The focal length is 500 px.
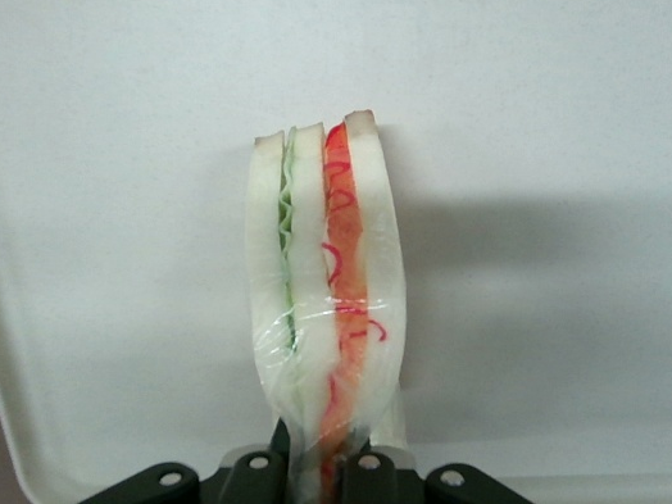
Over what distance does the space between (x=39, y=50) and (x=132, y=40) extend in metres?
0.040

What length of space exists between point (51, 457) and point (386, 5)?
27.4 cm

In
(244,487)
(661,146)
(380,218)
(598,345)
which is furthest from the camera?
(598,345)

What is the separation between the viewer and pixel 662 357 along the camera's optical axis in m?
0.226

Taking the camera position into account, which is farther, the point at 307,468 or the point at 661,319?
the point at 661,319

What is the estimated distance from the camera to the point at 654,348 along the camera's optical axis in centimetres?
22.5

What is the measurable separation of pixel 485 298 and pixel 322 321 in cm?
10.9

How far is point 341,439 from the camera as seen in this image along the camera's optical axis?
5.08 inches

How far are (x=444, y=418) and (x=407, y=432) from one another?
0.78 inches

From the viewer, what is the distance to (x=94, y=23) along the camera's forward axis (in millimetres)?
211

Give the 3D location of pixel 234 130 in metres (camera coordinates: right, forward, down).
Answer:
(-0.043, 0.217, -0.052)

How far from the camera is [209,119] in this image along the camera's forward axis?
0.216 m

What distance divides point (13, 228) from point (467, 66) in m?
0.214

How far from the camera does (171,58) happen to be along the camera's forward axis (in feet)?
0.694

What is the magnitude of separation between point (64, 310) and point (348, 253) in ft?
0.541

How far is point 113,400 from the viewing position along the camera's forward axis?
0.255 meters

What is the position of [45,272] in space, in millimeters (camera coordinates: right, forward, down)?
(-136, 241, 10)

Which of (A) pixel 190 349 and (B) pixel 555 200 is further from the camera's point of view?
(A) pixel 190 349

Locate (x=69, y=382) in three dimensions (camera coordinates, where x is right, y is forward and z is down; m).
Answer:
(-0.133, 0.255, 0.066)

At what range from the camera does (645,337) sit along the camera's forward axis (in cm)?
22.4

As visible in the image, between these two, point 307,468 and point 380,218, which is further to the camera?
point 380,218

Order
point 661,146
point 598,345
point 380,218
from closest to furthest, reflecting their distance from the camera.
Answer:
point 380,218 → point 661,146 → point 598,345

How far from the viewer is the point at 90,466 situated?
266 millimetres
